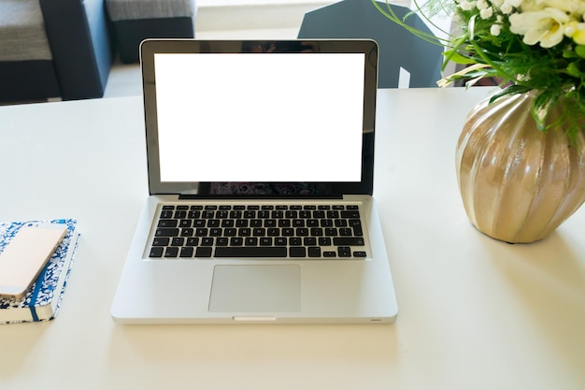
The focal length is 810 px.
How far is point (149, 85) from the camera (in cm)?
109.3
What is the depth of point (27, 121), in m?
1.362
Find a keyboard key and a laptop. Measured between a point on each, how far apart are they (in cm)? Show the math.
Keyboard key: pixel (251, 252), depth ≈ 103.4 cm
Laptop: pixel (257, 188), depth ≈ 112.3 cm
Offset in the image plane ≈ 8.2 cm
Depth offset = 112.3 - 103.4 = 8.9 cm
Distance = sqrt(offset in the image plane^2 + depth offset^2) = sqrt(8.2^2 + 8.9^2) = 12.1 cm
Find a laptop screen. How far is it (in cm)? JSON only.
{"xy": [258, 117], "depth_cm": 111.5}
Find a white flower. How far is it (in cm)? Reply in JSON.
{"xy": [540, 26], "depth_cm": 86.6}
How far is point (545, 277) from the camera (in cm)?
101.7
